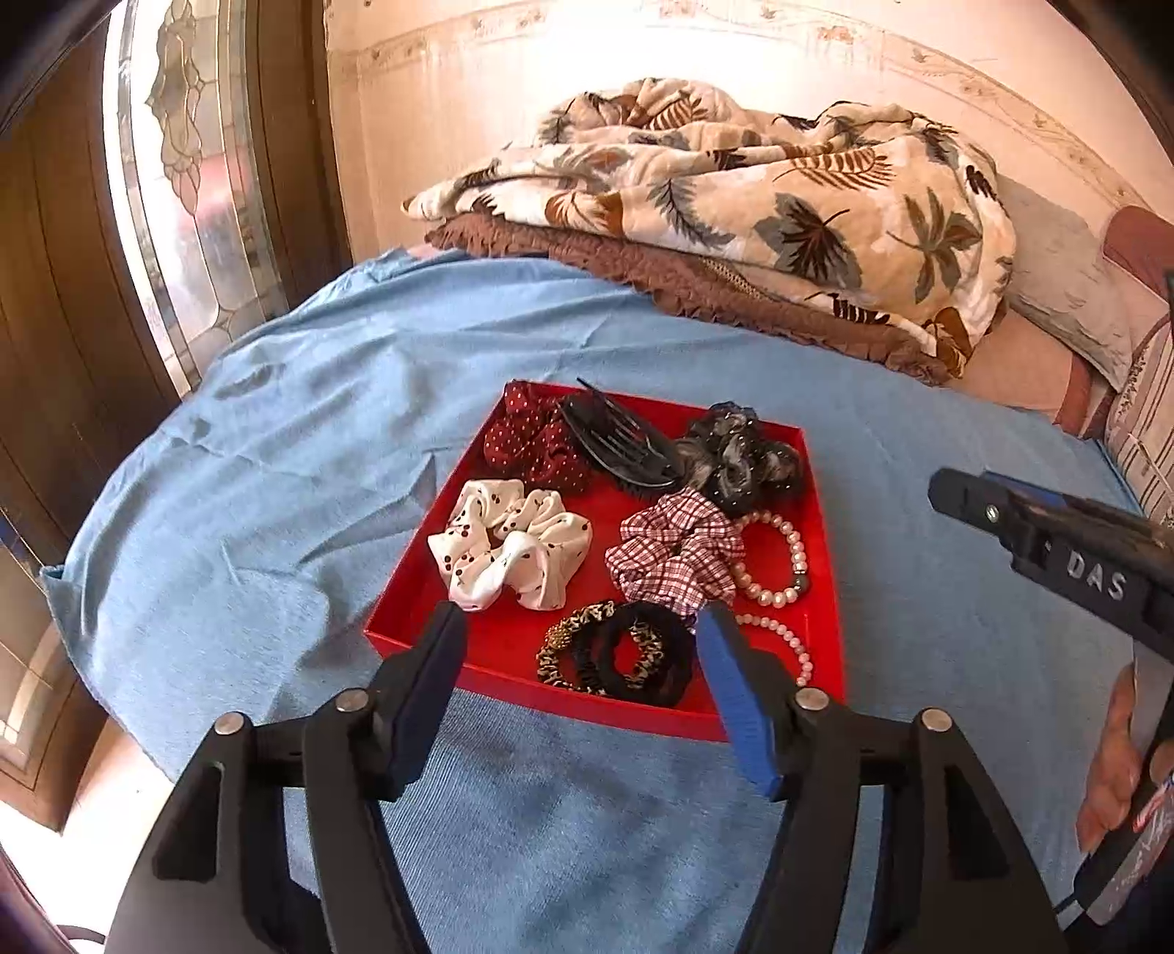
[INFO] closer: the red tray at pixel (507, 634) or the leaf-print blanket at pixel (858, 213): the red tray
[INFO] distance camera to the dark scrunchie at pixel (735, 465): 26.8 centimeters
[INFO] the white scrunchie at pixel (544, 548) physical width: 9.0 centimeters
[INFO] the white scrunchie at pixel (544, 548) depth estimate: 22.7 centimeters
